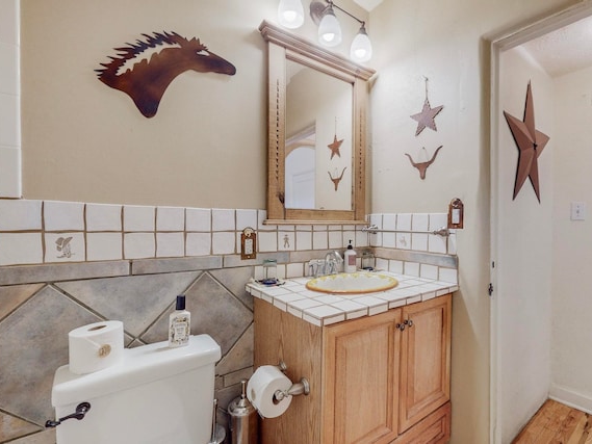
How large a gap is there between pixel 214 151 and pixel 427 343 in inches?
49.0

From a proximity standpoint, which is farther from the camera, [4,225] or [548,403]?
[548,403]

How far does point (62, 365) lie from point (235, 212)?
766 mm

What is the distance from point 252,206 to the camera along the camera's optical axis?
1310 millimetres

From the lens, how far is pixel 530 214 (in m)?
1.59

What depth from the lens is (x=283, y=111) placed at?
4.47 ft

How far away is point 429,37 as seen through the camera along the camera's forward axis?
1.42 meters

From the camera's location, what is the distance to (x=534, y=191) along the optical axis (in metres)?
1.62

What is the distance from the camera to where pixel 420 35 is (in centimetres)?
146

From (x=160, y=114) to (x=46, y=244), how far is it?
582mm

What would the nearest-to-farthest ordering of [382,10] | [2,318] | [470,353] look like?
[2,318] → [470,353] → [382,10]

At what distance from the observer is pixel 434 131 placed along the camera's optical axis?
1382 millimetres

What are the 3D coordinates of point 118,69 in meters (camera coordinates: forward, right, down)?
(1.03, -0.63, -0.54)

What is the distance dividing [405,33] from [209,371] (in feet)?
6.23

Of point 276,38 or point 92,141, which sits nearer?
point 92,141

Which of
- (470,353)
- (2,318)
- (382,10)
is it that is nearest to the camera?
(2,318)

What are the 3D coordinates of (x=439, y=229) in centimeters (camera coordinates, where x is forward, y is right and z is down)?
(136, 72, 4)

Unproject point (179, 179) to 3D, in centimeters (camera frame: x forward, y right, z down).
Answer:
(114, -46, -17)

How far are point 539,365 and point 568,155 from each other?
1.38 metres

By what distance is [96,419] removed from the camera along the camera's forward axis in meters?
0.81

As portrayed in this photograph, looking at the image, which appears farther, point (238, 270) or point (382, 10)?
point (382, 10)

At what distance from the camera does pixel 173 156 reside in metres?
1.13

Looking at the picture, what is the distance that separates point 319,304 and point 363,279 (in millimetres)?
508
